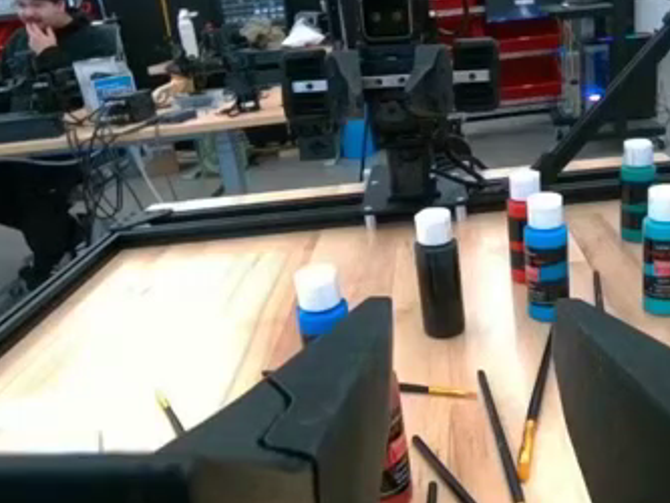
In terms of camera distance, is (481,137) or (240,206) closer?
(240,206)

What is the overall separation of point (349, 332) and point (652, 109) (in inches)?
176.30

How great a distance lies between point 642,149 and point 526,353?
25.8 centimetres

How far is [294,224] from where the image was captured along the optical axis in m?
0.801

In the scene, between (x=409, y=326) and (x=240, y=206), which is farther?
(x=240, y=206)

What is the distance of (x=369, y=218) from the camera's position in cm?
77.0

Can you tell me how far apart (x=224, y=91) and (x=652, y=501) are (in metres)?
2.378

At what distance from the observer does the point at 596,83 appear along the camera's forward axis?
4.047 m

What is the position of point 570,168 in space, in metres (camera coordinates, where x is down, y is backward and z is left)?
(-0.107, -0.805, -0.304)

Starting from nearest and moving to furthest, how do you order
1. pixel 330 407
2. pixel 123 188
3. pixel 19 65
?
pixel 330 407 < pixel 19 65 < pixel 123 188

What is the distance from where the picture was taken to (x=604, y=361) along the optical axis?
0.261 feet

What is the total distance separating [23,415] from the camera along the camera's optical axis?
0.502m

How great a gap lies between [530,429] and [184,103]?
2.097 m

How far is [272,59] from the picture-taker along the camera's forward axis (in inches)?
87.40

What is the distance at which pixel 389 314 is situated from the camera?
99mm

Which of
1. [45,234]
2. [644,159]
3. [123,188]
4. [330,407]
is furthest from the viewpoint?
[123,188]

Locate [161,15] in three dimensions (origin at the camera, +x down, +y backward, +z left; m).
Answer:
(-1.601, -4.496, 1.154)

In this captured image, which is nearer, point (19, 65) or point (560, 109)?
point (19, 65)

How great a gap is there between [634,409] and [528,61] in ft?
14.776

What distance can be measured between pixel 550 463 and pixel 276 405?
1.098 ft

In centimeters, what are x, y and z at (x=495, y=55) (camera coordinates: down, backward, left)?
(-16.8, -53.7, -13.8)

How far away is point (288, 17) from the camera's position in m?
4.455

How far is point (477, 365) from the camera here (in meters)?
0.466
